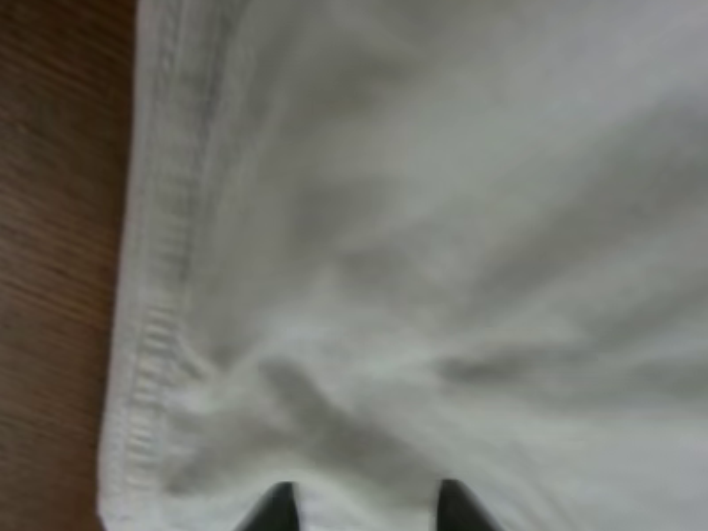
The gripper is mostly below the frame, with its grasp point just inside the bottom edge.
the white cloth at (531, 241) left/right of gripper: right
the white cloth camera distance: 11cm
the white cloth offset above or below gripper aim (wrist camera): up 4cm
